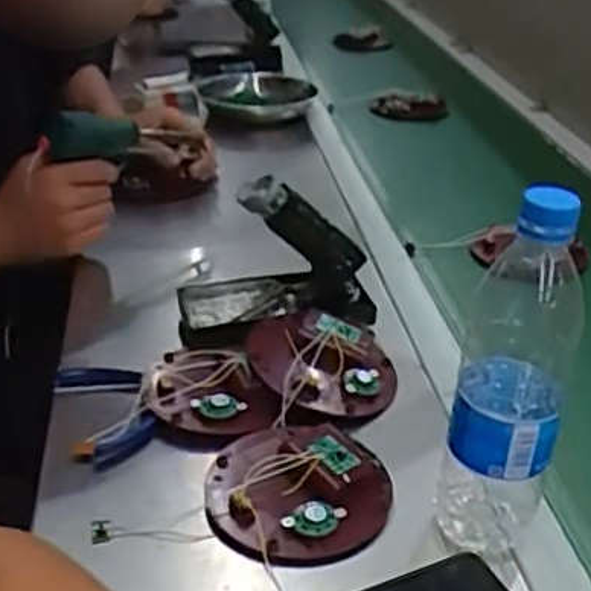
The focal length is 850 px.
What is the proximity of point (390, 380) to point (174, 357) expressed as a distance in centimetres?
17.6

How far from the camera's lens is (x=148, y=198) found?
1.03 metres

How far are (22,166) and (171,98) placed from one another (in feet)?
1.71

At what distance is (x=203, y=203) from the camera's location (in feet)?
3.40

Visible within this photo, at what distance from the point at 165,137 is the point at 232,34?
2.527 ft

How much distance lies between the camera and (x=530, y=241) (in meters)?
0.45

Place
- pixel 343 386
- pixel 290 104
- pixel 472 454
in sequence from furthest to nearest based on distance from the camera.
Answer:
pixel 290 104
pixel 343 386
pixel 472 454

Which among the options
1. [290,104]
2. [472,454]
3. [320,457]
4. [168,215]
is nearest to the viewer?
[472,454]

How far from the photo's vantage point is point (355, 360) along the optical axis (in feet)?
2.23

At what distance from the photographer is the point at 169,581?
20.15 inches

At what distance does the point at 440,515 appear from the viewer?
55.0cm

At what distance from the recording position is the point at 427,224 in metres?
1.75

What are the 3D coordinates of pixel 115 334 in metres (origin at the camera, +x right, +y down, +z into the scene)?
(-0.197, 0.043, 0.941)

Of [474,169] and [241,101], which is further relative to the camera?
[474,169]

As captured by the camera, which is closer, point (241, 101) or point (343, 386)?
point (343, 386)

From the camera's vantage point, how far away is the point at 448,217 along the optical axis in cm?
171.6

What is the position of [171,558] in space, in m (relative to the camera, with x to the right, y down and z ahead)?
(-0.078, 0.165, 0.530)

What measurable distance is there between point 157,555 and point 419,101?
3.088 feet

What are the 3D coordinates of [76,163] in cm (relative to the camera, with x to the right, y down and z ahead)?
(-22.4, -13.5, 89.5)

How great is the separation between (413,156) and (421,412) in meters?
1.04

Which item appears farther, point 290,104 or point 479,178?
point 479,178

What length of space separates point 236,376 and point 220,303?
0.13 m

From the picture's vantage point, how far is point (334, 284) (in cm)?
77.1
